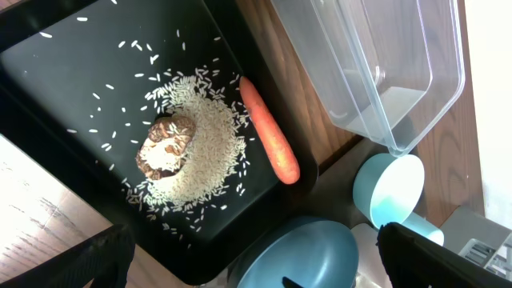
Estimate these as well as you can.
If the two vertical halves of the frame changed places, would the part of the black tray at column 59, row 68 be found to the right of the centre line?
Yes.
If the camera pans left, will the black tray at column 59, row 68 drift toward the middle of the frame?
Yes.
